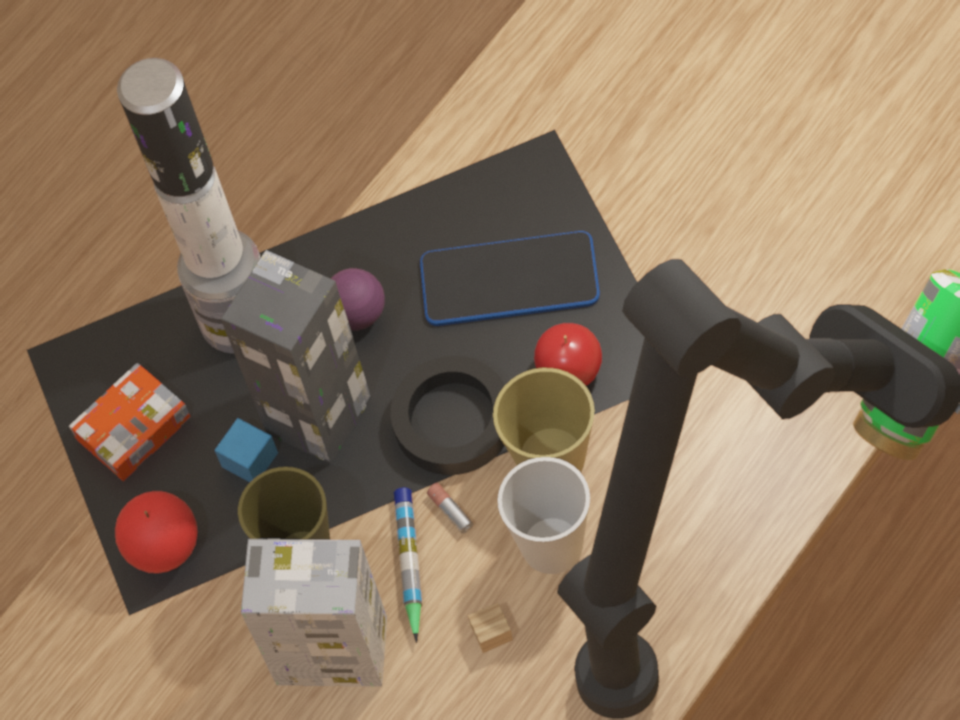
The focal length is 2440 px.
<question>How wide is the block seen at 246,450 where the fingers would close on it?
A) 7 cm B) 15 cm C) 10 cm D) 5 cm</question>
<answer>D)</answer>
<question>Determine whether the can seen at 165,127 is narrower than 3 cm.
A) Yes B) No</question>
<answer>B)</answer>
<question>What is the depth value of the can seen at 165,127?
A) 194 cm B) 313 cm C) 812 cm D) 504 cm</question>
<answer>A)</answer>
<question>Let me know the depth of the block seen at 246,450.
A) 215 cm B) 138 cm C) 88 cm D) 337 cm</question>
<answer>A)</answer>
